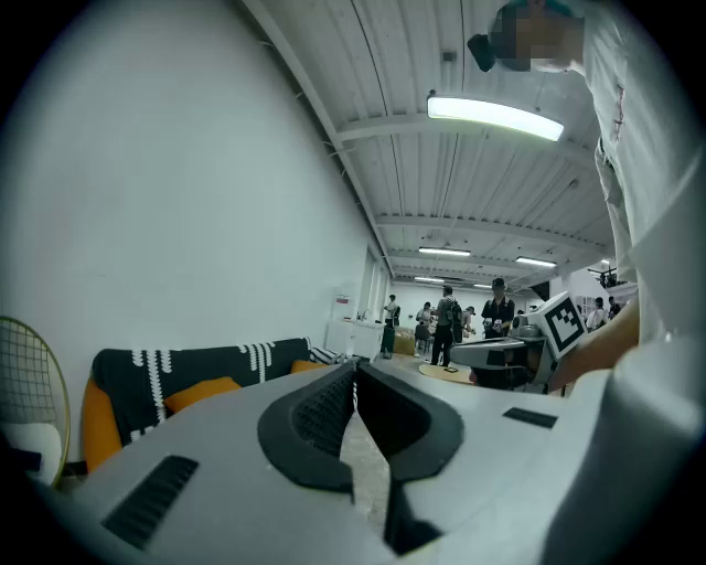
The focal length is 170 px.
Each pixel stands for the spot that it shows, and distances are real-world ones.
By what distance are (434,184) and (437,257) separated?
7.110ft

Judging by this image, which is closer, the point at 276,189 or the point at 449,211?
the point at 276,189

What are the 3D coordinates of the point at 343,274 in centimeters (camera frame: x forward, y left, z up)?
(247.9, 14.9, 7.5)

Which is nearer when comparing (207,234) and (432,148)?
(207,234)

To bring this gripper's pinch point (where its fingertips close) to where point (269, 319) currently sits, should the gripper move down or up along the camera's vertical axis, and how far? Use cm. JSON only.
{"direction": "down", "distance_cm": 26.7}

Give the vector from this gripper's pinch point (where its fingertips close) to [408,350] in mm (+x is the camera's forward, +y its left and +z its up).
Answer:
(3736, -1357, -1714)

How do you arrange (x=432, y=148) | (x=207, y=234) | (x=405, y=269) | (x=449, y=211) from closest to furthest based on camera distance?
(x=207, y=234) < (x=432, y=148) < (x=449, y=211) < (x=405, y=269)

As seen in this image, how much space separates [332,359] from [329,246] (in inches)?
51.02

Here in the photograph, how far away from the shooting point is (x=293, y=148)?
1.241 meters

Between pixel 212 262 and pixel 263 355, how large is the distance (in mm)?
736

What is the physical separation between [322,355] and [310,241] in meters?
1.170

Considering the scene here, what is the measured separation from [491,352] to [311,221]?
68.88 inches

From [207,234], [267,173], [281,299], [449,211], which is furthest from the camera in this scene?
[449,211]

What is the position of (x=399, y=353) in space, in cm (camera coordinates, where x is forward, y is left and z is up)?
(386.0, -114.7, -185.0)

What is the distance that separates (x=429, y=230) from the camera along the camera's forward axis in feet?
10.983

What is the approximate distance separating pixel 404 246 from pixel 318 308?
3116mm

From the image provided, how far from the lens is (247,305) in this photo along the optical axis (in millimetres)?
1030

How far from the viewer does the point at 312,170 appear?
5.069 feet

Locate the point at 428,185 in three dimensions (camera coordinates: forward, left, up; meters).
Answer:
(2.266, -1.160, 1.447)

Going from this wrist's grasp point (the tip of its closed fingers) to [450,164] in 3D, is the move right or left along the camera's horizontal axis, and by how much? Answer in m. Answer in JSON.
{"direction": "right", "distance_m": 1.287}

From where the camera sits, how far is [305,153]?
1.389 m

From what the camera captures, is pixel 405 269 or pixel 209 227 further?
pixel 405 269

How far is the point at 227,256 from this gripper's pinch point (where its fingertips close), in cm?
110.2

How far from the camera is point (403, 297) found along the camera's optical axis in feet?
14.324

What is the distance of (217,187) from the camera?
0.737 meters

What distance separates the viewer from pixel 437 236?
139.12 inches

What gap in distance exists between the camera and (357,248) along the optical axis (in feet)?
9.779
